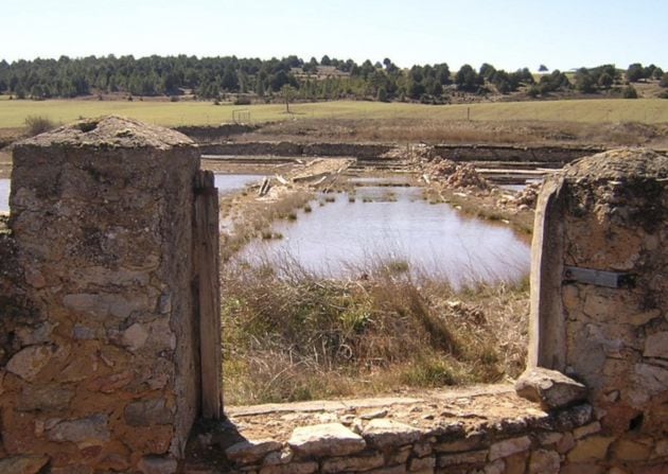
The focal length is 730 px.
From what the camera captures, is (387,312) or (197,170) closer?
(197,170)

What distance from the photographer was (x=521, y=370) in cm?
634

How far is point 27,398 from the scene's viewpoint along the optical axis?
12.1 feet

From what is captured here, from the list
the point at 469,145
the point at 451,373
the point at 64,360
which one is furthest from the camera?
the point at 469,145

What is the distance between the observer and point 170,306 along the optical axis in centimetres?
376

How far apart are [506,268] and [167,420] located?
33.0 feet

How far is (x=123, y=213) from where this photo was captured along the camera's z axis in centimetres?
363

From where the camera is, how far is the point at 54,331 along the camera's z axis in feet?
12.0

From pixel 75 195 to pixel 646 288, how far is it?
337cm

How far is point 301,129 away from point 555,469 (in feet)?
162

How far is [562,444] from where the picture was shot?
457 centimetres

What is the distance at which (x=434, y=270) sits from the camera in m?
12.2

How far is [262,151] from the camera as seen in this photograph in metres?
45.0

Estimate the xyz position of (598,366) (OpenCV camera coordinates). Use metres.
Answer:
(1.69, 0.83, 4.64)

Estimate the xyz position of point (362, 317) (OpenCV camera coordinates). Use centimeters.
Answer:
(28, 81, 726)

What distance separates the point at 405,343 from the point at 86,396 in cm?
359

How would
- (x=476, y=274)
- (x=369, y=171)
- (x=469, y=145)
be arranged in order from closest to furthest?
(x=476, y=274)
(x=369, y=171)
(x=469, y=145)

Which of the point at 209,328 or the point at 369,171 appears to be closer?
the point at 209,328

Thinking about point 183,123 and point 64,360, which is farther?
point 183,123

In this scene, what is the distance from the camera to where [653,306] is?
14.7 ft

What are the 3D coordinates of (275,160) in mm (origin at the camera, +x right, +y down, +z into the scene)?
(-3343, -4336, 41219)

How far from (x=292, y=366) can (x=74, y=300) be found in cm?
252

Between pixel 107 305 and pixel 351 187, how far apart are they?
84.5 feet
